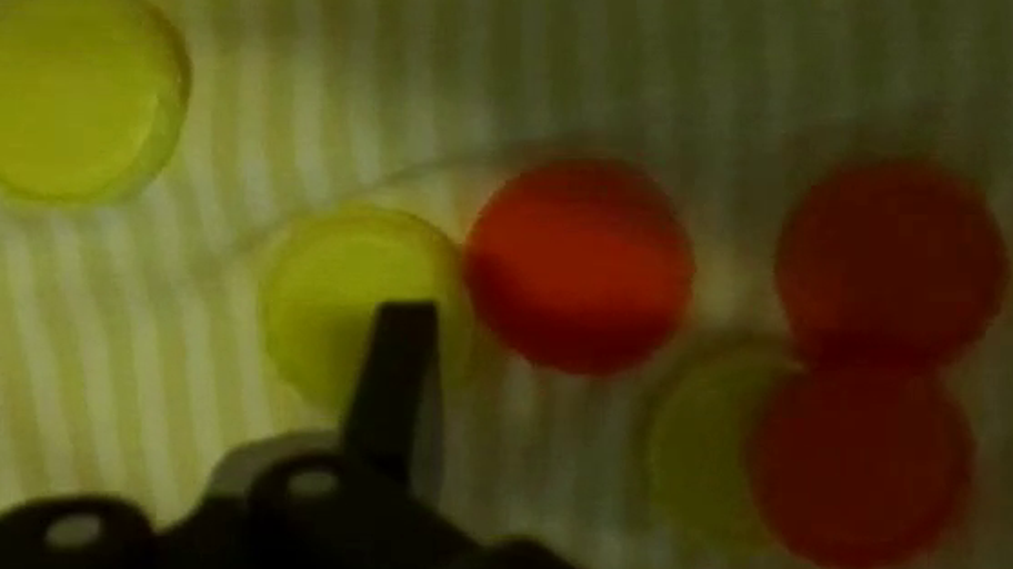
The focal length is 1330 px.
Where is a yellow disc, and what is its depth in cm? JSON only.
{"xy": [330, 289], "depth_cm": 19.4}
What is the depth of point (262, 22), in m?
0.187
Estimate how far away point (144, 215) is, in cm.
19.3
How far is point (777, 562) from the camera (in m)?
0.202
